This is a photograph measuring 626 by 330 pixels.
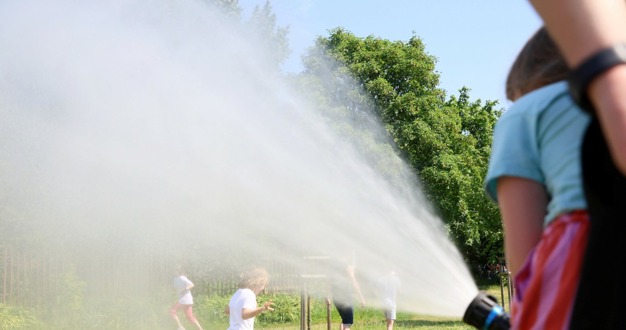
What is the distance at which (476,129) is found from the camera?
34.3m

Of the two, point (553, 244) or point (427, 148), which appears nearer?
point (553, 244)

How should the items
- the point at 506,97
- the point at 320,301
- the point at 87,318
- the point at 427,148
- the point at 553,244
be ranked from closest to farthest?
the point at 553,244 → the point at 506,97 → the point at 87,318 → the point at 320,301 → the point at 427,148

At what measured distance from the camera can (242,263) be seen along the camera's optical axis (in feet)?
65.9

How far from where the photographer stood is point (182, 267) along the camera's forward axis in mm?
17328

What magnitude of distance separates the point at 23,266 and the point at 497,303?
17.9 meters

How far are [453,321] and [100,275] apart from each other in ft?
36.7

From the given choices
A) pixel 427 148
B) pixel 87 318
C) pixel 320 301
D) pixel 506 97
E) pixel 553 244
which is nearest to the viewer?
pixel 553 244

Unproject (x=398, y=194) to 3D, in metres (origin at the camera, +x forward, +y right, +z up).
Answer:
(26.05, 3.91, -1.35)

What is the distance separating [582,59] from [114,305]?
1660cm

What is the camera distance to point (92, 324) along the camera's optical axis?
15148mm

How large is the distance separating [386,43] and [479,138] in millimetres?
9610

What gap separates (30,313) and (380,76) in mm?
17798

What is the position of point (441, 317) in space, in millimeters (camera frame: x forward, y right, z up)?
(20812, 4676, -5531)

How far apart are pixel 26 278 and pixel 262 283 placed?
12147 millimetres

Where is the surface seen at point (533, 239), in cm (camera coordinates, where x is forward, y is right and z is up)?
(108, 42, -14)

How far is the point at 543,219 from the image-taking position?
107 cm

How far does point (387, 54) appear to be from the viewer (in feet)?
90.6

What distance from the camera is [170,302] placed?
668 inches

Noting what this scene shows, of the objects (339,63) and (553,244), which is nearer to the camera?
(553,244)

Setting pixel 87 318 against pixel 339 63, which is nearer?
pixel 87 318

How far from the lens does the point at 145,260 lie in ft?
60.6

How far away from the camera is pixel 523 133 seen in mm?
1077
